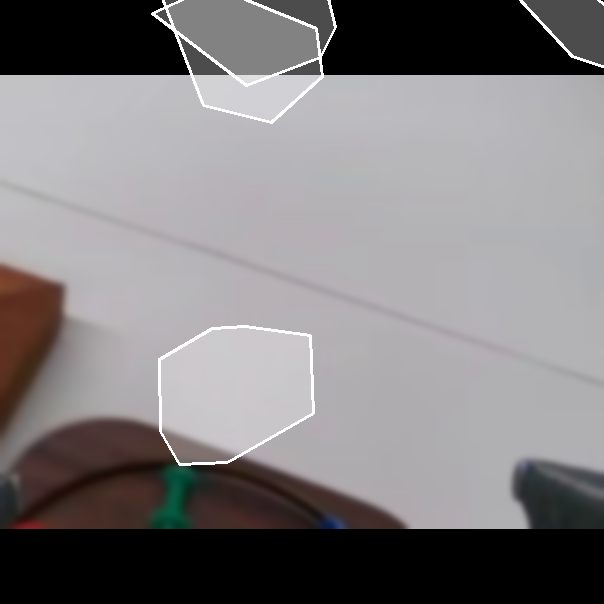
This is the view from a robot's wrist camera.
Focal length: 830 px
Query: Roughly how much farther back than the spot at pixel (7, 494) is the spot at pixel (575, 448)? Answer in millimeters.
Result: 126 millimeters
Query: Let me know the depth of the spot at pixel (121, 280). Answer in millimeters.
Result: 214 millimeters
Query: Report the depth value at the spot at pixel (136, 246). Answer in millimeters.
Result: 227 millimeters
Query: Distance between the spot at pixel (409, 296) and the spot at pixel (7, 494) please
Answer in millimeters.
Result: 171 millimeters
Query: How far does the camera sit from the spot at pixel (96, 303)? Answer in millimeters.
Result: 204 millimeters
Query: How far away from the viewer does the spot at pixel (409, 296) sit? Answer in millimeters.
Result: 249 millimeters
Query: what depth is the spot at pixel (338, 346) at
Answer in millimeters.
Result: 222 millimeters
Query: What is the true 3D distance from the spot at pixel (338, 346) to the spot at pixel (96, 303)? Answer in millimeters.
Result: 65 millimeters
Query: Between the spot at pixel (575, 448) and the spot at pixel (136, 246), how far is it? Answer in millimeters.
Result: 129 millimeters
